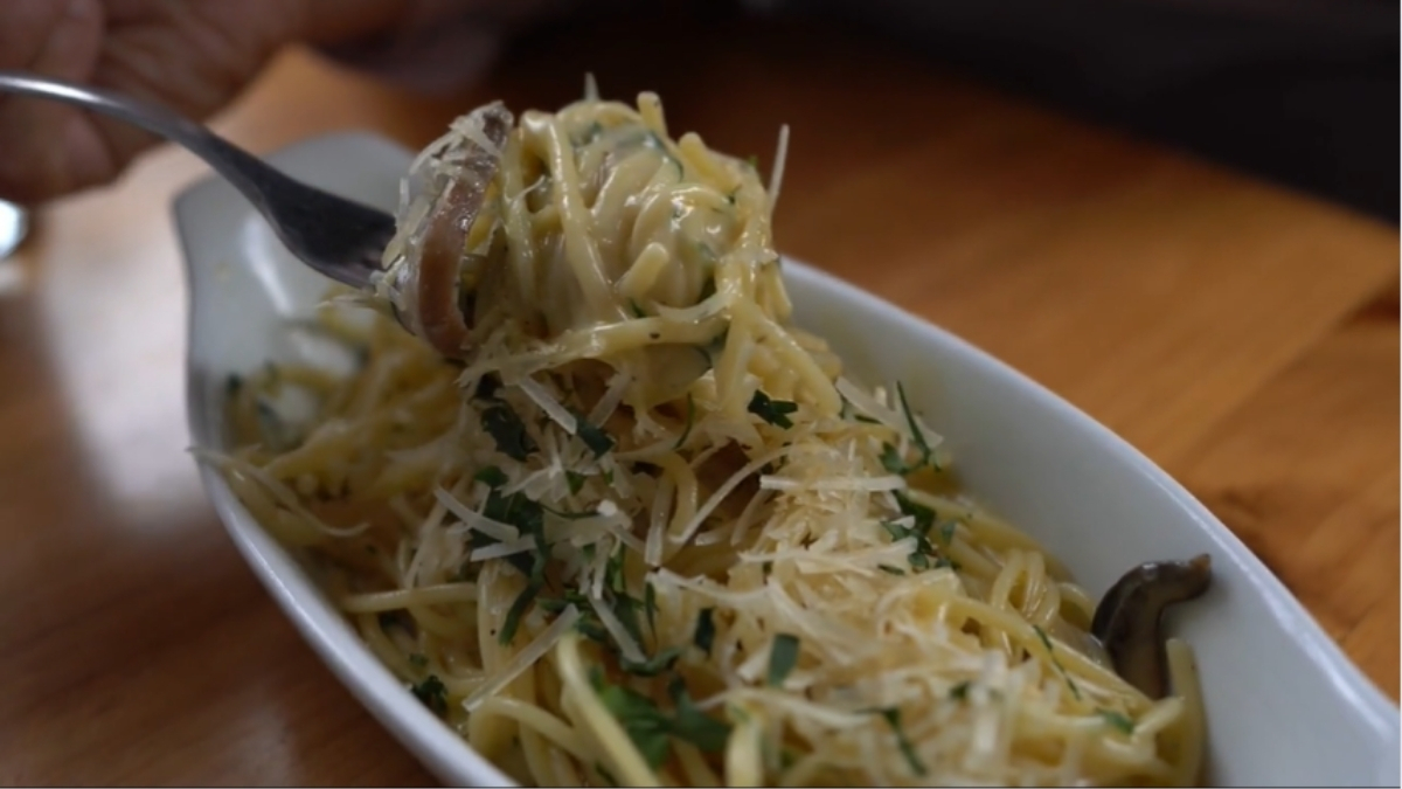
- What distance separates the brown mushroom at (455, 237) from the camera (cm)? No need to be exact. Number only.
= 32
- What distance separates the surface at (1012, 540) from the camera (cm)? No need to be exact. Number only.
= 34
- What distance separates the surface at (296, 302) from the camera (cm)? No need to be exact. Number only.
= 40
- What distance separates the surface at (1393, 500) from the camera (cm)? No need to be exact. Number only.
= 39
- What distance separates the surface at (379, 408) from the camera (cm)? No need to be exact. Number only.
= 38
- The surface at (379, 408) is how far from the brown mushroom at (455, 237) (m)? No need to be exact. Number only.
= 0.07
